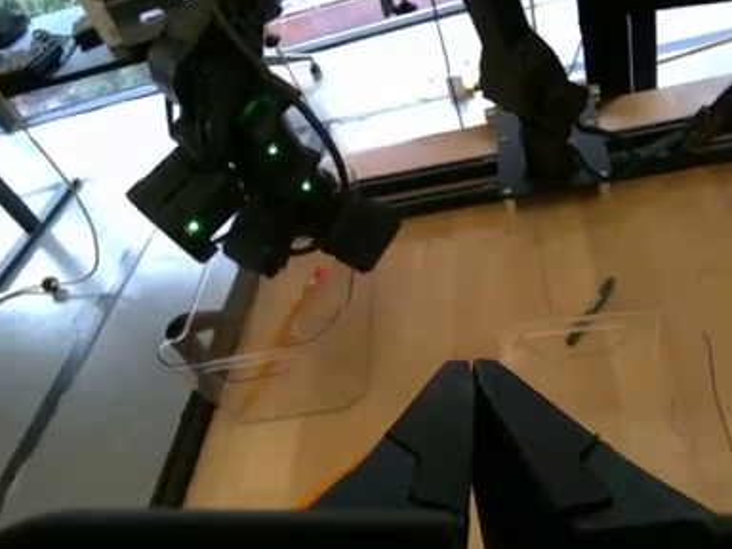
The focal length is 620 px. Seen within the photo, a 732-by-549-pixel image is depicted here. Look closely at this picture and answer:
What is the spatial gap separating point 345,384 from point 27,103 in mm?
4118

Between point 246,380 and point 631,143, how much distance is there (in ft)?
1.66

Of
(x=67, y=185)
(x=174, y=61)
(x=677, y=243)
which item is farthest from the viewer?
(x=67, y=185)

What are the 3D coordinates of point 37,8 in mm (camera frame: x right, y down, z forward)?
(-1924, -1566, 3801)

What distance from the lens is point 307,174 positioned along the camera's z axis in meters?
0.52

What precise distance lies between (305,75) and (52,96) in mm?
1722

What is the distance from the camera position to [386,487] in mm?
62

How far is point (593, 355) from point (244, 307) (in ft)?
1.30

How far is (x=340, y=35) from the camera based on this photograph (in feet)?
11.40

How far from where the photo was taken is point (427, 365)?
1.914 feet

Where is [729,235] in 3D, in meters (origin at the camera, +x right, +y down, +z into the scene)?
(0.354, -0.038, 0.572)

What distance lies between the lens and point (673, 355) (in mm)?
498

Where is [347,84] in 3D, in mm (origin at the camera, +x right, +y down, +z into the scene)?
(-85, -974, 3204)

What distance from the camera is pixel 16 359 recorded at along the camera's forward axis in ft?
8.35

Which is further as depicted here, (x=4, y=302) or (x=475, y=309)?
(x=4, y=302)

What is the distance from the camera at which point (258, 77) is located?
1.528 ft

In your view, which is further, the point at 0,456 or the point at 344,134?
the point at 344,134

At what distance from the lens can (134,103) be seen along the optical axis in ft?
13.49

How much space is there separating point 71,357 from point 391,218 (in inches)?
87.92

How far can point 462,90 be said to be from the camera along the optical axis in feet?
9.19

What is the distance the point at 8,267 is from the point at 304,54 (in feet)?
6.04

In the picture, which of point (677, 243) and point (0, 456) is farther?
point (0, 456)

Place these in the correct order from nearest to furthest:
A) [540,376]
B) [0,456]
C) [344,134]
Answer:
[540,376], [0,456], [344,134]
